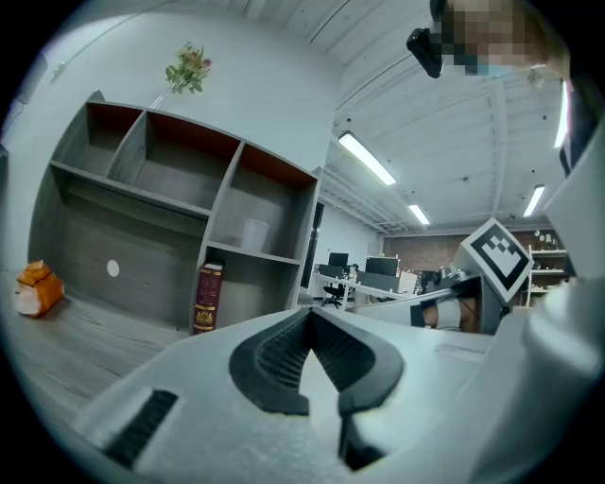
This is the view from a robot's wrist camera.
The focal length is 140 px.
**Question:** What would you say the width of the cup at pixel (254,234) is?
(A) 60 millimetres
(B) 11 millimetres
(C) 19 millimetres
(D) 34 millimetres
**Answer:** A

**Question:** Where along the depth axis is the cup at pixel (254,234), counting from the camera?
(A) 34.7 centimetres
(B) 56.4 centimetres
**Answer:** A

